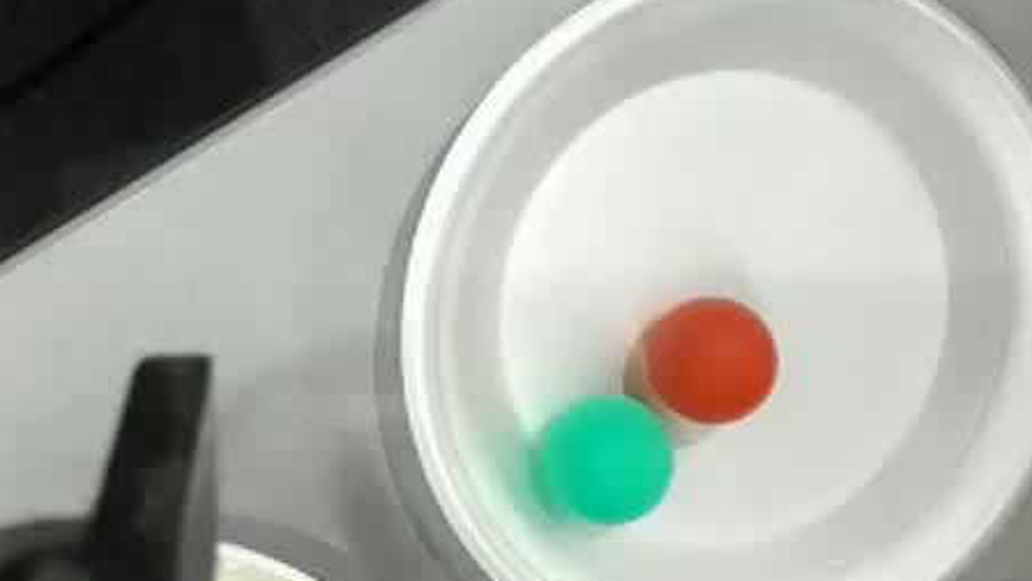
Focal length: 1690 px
estimated width of the red ball at pixel (703,349) (m): 0.042
the green ball at pixel (600,453) physical width (m): 0.040
viewer distance to the green ball at pixel (600,453) (m): 0.496
